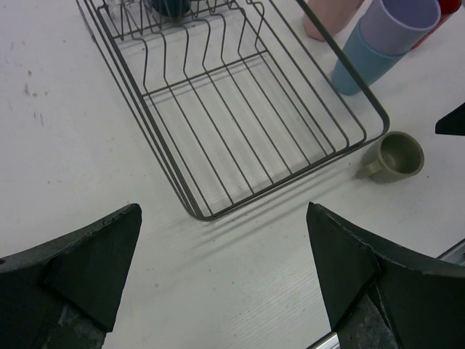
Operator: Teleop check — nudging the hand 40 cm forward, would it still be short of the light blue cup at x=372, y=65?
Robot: Nope.
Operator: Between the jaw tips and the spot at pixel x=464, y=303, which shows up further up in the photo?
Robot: The jaw tips.
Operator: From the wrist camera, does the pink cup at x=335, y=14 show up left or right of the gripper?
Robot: right
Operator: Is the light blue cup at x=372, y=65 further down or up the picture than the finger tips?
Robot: Up.
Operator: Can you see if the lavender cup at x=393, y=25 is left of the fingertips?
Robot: Nope.
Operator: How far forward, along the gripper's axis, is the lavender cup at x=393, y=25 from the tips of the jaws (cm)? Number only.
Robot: 26.3
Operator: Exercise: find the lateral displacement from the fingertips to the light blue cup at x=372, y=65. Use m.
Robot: right 0.191
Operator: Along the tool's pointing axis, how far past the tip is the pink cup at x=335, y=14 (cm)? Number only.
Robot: 38.4
